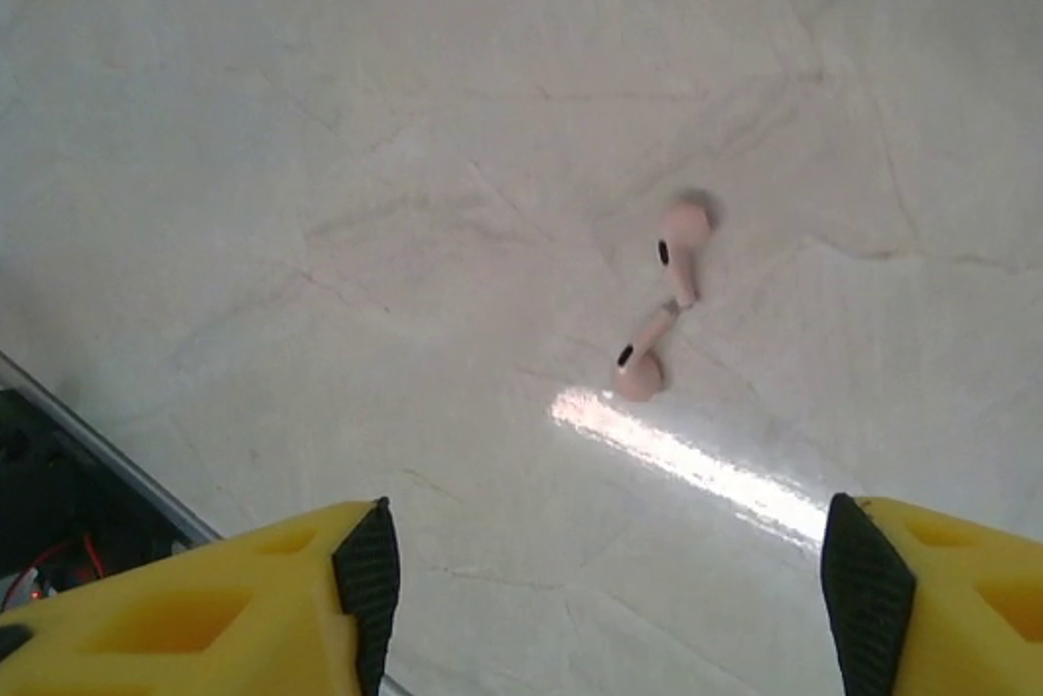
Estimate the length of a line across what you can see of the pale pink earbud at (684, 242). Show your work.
Actual size ≈ 3.4 cm
Opposite edges: (679, 306), (688, 200)
Apparent size = √((688 − 679)² + (306 − 200)²) = 106 px
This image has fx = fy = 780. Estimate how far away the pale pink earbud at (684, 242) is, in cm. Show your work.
Depth = focal length × actual size / apparent size = 780 × 3.4 / 106 = 25.0 cm
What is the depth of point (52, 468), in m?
0.44
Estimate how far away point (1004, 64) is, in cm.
19.9
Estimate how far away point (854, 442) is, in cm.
22.3
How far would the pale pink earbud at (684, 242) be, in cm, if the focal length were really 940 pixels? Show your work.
Depth = focal length × actual size / apparent size = 940 × 3.4 / 106 = 30.2 cm
